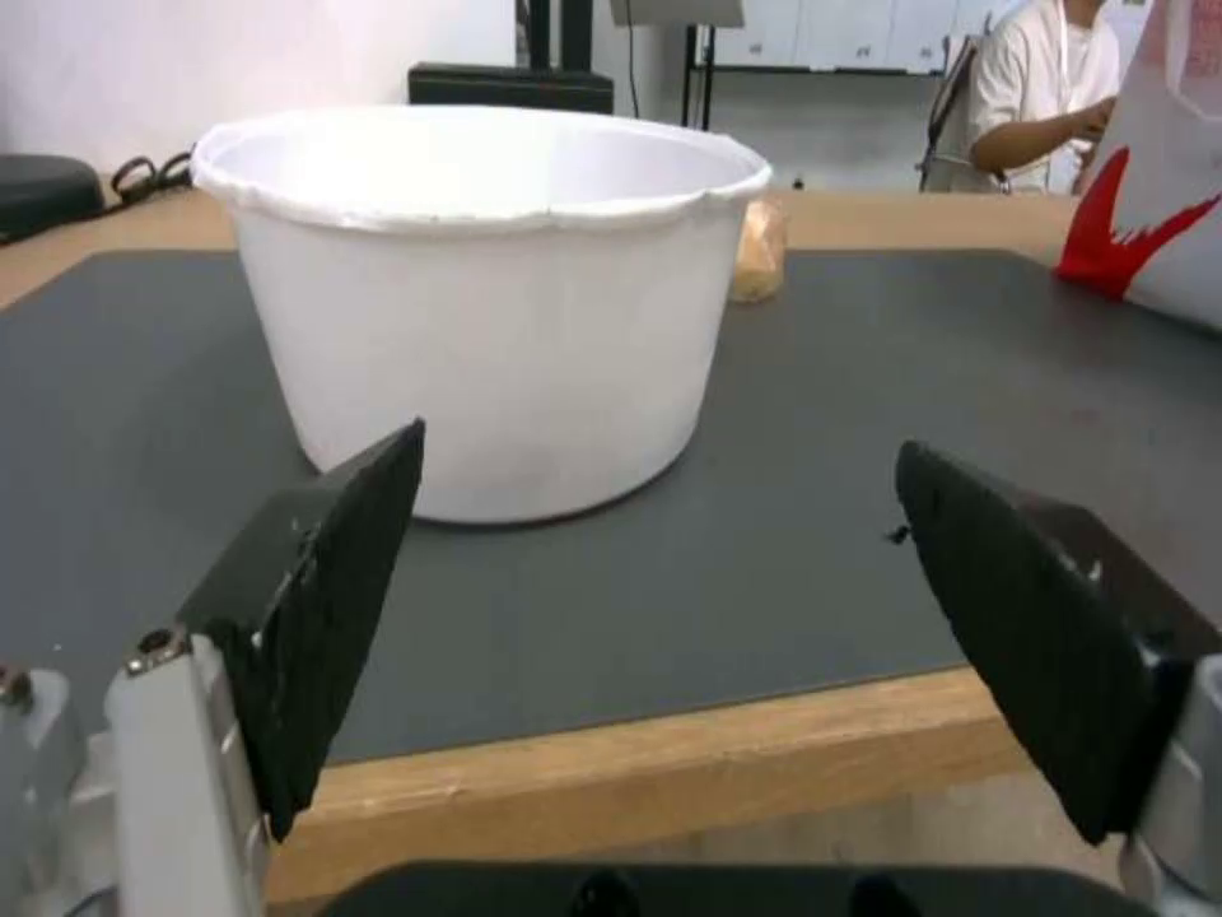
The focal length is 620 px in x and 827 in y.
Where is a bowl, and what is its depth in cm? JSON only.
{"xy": [483, 293], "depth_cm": 19.3}
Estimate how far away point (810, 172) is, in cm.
296.4
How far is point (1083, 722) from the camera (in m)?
0.082
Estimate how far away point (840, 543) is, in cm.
24.2
